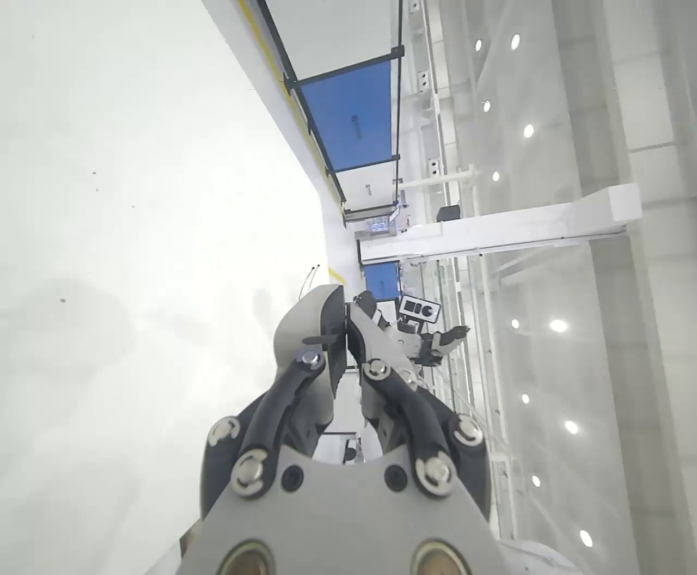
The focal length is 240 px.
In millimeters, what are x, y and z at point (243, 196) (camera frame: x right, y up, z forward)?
(-139, 137, 353)

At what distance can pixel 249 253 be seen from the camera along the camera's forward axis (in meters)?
0.36

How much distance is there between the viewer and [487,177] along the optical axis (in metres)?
3.99

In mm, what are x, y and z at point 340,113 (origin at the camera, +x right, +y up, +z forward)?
(13, 1259, 1728)

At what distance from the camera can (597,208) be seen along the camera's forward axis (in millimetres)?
2395

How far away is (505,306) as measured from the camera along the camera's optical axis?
4027mm

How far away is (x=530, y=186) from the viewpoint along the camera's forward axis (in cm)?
328.2

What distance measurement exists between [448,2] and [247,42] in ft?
15.40

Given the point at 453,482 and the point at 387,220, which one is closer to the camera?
the point at 453,482

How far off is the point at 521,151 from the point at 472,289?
2.16 meters

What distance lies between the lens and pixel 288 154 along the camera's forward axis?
531 millimetres

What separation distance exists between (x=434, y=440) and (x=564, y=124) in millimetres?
4235

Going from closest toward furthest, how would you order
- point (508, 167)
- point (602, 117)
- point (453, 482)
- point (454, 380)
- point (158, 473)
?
1. point (453, 482)
2. point (158, 473)
3. point (602, 117)
4. point (508, 167)
5. point (454, 380)

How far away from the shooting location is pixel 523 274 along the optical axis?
143.77 inches

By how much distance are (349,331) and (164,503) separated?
22.7 cm

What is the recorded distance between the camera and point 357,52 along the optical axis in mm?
1380

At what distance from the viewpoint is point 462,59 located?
397.2 centimetres

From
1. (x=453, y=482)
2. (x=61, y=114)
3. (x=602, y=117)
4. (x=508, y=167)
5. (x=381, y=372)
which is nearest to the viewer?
(x=453, y=482)

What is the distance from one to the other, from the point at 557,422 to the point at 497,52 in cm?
531.8

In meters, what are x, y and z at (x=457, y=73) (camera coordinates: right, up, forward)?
(1.961, 3.590, 4.023)

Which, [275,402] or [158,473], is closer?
[275,402]

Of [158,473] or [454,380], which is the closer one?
[158,473]

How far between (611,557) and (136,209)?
16.767ft
